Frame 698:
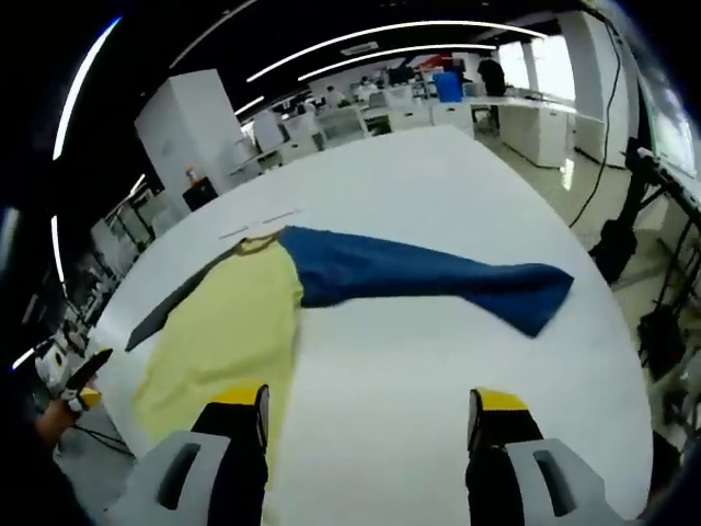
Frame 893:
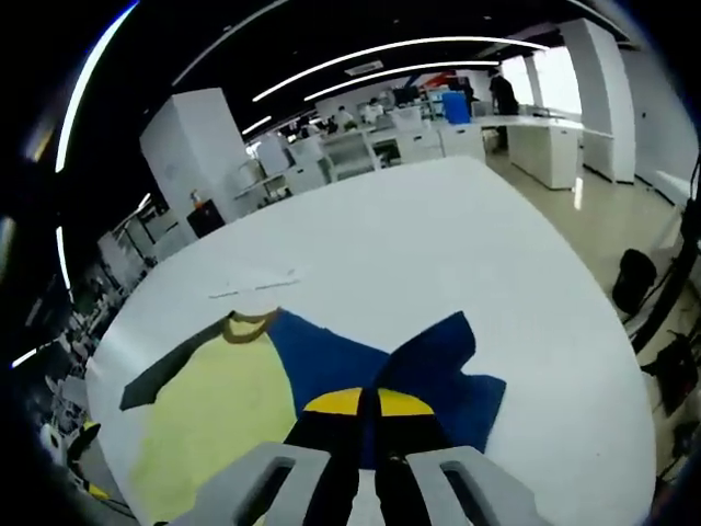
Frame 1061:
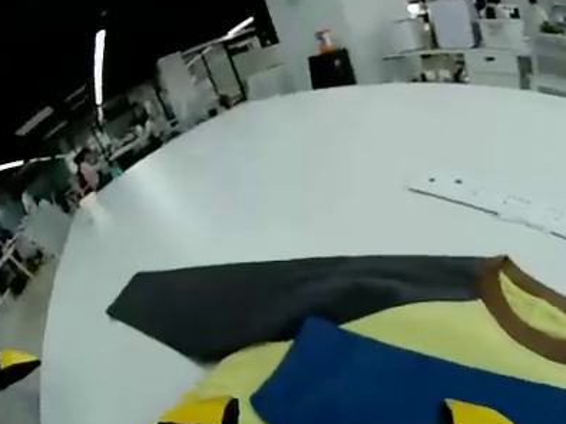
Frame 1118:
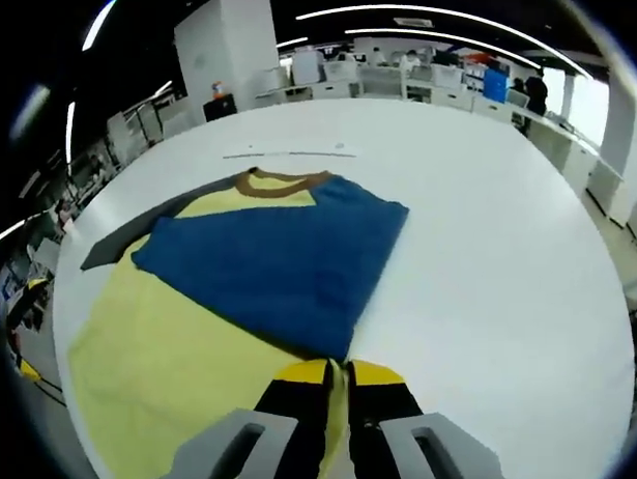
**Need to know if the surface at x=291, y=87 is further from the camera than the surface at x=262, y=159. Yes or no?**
Yes.

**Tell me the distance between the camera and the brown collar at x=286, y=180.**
0.268 m.

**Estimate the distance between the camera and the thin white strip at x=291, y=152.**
0.353 m.

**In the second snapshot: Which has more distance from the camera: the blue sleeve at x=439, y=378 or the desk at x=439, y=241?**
The desk.

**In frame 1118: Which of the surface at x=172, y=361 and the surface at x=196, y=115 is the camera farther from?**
The surface at x=196, y=115.

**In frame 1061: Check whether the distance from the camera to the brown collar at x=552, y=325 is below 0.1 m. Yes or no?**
No.

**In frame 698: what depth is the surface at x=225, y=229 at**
0.583 m.

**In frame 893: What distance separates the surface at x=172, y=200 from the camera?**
2.381 m.

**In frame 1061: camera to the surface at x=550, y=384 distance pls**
0.103 m.

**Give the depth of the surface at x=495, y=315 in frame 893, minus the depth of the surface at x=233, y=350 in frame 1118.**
0.102 m.

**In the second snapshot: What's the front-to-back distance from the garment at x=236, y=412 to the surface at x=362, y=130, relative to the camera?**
1.562 m.

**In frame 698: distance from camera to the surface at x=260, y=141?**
2.064 m.

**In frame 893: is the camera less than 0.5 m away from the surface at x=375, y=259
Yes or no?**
Yes.

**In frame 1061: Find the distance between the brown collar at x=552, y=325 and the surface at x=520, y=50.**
2.188 m.

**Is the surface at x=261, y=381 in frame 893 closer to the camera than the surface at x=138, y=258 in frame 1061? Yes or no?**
Yes.

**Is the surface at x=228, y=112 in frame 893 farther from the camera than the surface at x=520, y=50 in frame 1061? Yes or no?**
Yes.

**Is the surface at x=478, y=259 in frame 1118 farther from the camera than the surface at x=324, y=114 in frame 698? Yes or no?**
No.

